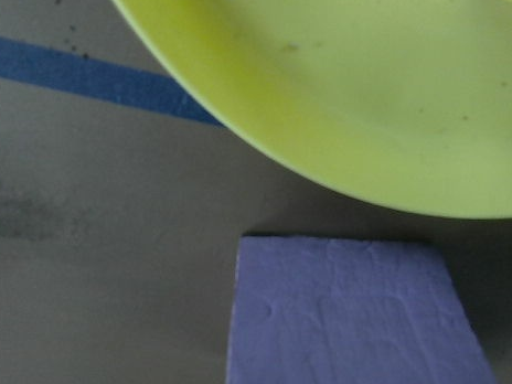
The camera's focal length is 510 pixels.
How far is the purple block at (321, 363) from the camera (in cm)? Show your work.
Physical size ≈ 6.1 cm
Edge pixels: (227, 363), (488, 363)
Size in the image = 488 - 227 = 261 px
Depth = focal length · physical size / size in the image = 510 · 6.1 / 261 = 11.9 cm
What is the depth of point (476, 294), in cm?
17.1
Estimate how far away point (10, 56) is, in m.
0.122
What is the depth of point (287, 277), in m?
0.138
